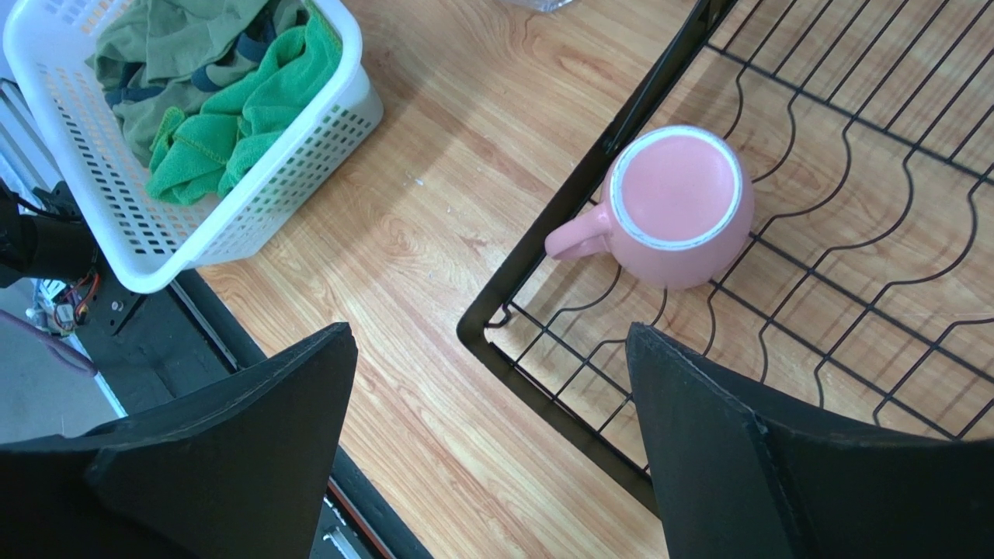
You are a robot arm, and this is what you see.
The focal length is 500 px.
If the pink ceramic mug is the target, is a rightward correction in the camera view the wrong move?
[A] no [B] yes
=> [A] no
Which side of the gripper, from the camera's view, would an incorrect description put the pink ceramic mug on, right or left?
[A] left [B] right
=> [A] left
Which border of the image, left or right, is farther from the white basket near (x=160, y=239)?
[A] right [B] left
=> [A] right
Suppose the photo fades out column by column, beginning on the right. Is the white basket near (x=160, y=239) gone before the middle of the picture?
[A] yes [B] no
=> [B] no
